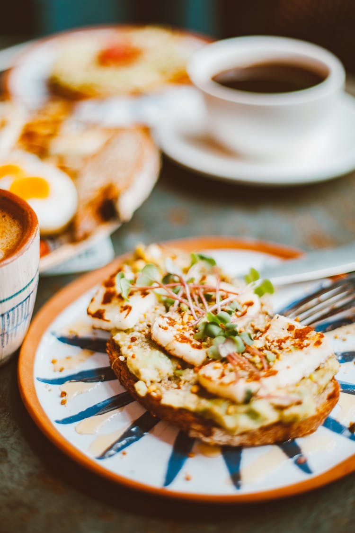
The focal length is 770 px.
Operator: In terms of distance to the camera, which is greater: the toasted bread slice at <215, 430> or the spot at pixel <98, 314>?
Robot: the spot at pixel <98, 314>
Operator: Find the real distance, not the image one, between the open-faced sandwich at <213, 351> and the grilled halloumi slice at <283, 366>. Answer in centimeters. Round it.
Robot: 4 cm
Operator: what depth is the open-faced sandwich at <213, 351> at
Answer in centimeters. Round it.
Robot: 44 cm
